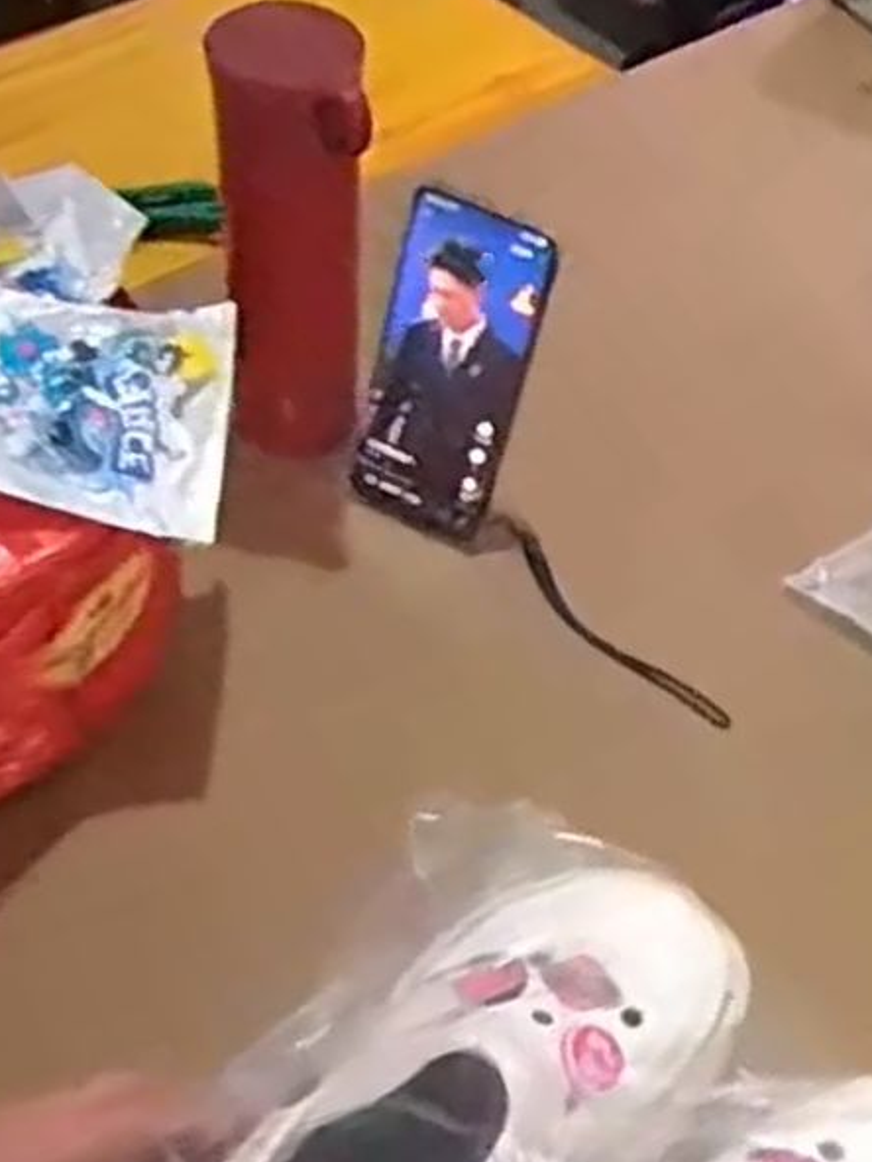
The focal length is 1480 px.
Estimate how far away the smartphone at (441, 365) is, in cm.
69.1
